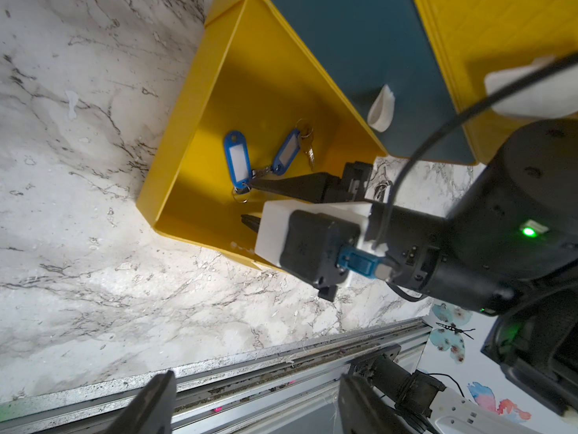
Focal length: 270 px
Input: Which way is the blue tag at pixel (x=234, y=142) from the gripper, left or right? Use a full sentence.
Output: In the photo, the blue tag at pixel (x=234, y=142) is found to the left of the gripper.
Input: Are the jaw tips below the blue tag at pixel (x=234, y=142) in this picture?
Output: Yes.
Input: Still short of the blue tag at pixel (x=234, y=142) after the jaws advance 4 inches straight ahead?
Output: yes
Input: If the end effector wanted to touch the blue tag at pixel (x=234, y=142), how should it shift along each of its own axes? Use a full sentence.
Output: You'd move 0.7 inches to the left, 2.0 inches up and 7.0 inches forward.
